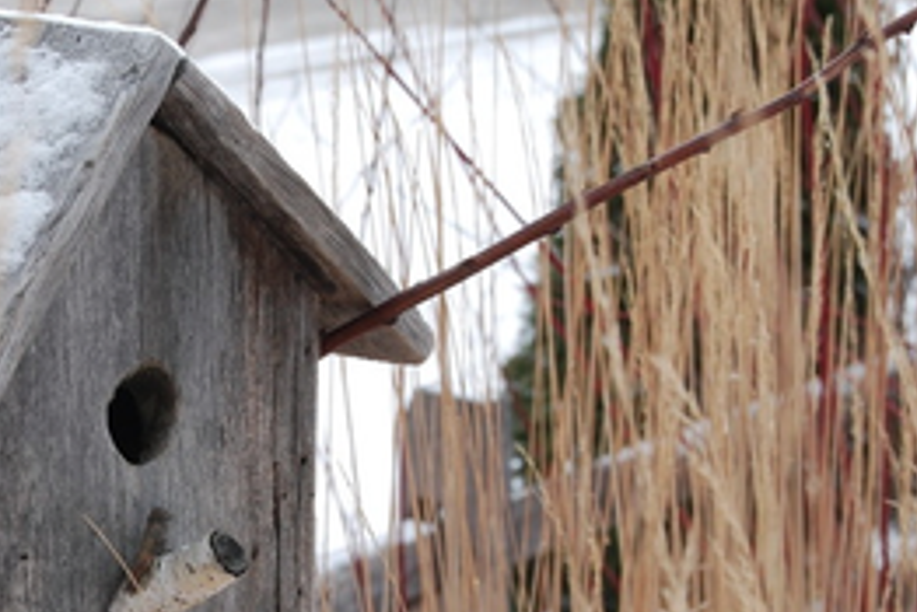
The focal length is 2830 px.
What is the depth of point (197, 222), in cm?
81.5
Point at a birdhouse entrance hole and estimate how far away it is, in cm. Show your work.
Pixel: (141, 414)
Edge pixels: (134, 463), (152, 365)
Apparent size = sqrt((152 - 134)^2 + (463 - 365)^2) = 100 px
Actual size: about 2.9 cm
Depth = focal length * actual size / apparent size = 2830 * 2.9 / 100 = 82.1 cm
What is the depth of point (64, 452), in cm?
78.9
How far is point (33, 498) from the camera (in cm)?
78.3
